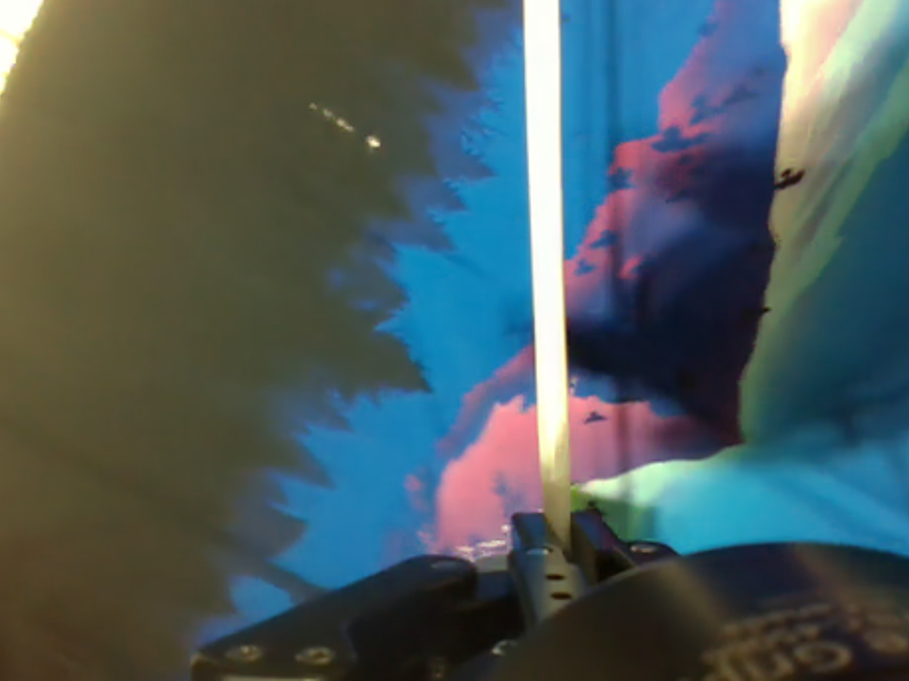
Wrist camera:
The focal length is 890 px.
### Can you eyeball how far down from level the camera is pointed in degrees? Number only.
79

